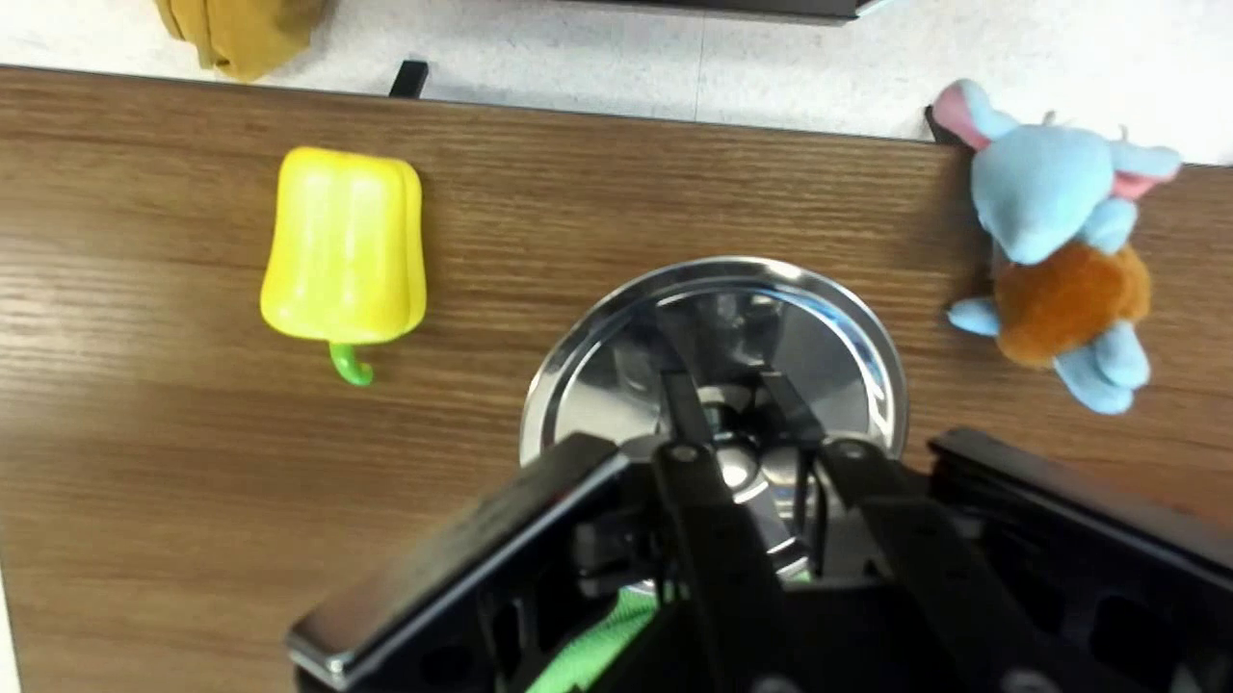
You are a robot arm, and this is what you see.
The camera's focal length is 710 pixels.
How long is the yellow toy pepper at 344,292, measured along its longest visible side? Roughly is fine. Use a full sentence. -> The longest side of the yellow toy pepper at 344,292 is approximately 0.07 metres.
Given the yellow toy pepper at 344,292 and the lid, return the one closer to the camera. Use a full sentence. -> Between the yellow toy pepper at 344,292 and the lid, the one that comes first in depth is the lid.
